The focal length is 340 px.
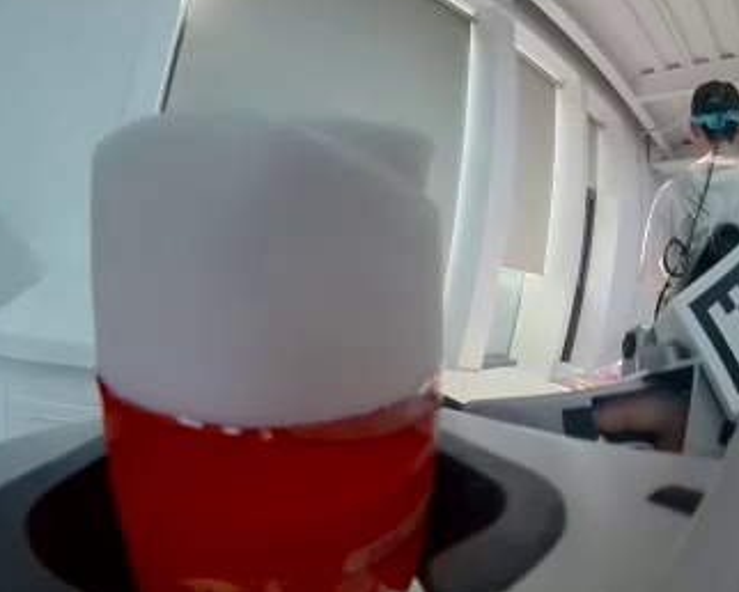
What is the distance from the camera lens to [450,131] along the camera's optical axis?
184.3 cm

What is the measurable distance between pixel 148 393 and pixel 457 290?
1947 millimetres

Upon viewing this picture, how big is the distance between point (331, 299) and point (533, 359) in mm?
2883

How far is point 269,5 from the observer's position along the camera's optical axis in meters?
1.111

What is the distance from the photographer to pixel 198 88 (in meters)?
1.025

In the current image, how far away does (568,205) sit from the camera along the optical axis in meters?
2.519

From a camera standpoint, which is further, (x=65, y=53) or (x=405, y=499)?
(x=65, y=53)

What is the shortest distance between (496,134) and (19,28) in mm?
2202

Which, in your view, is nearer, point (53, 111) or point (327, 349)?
point (327, 349)

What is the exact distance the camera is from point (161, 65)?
2.641ft

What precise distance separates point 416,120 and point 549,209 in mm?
1461

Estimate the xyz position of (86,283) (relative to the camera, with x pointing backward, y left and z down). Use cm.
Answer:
(-80.9, 83.2, -1.0)

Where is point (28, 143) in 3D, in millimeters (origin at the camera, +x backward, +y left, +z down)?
(-620, 969, -423)

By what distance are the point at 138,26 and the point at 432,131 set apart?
1482 millimetres

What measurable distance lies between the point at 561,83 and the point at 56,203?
340.3 cm

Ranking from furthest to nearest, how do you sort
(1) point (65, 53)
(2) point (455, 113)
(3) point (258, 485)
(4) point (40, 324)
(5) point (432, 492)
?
(2) point (455, 113) → (1) point (65, 53) → (4) point (40, 324) → (5) point (432, 492) → (3) point (258, 485)

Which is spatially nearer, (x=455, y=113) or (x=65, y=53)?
(x=65, y=53)

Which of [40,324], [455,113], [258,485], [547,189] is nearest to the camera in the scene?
[258,485]

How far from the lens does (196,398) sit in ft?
0.190

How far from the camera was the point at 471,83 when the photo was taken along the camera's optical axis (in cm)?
188.9

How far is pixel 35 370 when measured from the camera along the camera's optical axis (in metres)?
0.434

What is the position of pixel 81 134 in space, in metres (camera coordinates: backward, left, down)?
(-0.712, 0.834, -0.468)

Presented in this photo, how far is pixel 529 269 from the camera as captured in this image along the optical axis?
8.211ft
